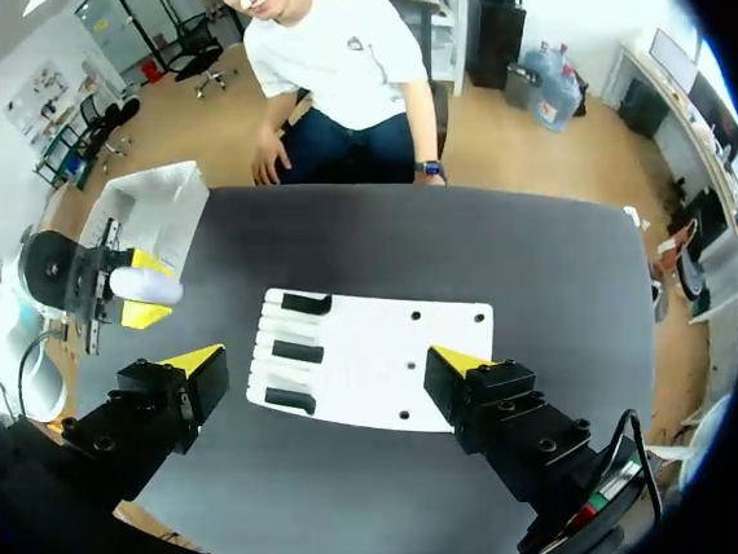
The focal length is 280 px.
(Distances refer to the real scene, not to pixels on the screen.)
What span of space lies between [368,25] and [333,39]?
0.085m

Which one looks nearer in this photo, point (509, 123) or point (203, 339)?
point (203, 339)

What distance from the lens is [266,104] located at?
5.594 feet

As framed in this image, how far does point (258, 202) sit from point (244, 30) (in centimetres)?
374.1

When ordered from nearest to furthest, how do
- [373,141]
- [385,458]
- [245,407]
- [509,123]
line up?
[385,458] < [245,407] < [373,141] < [509,123]

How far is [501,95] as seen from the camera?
1493mm

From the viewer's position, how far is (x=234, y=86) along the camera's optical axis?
1.904 m

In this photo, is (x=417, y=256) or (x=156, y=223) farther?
(x=156, y=223)

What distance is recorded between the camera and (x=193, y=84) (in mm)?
2111

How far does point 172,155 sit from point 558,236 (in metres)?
2.458

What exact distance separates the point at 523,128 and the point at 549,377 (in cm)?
169.3

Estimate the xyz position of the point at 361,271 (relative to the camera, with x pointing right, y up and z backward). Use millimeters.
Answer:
(-9, 8, -362)

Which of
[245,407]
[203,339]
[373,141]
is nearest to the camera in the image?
[245,407]

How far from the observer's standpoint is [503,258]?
0.349m

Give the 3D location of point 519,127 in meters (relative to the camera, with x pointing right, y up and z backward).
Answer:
(1.003, 0.916, -1.373)

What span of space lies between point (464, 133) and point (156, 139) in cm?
269.5

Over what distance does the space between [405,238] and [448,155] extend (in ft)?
3.928

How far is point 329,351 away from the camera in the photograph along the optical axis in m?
0.324

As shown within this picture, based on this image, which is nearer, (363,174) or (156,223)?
(156,223)

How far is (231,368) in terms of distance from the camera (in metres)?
0.330

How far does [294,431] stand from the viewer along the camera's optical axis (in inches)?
11.71

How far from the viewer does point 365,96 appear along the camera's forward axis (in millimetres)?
616

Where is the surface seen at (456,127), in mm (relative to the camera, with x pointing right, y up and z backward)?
(550, 875, -1411)
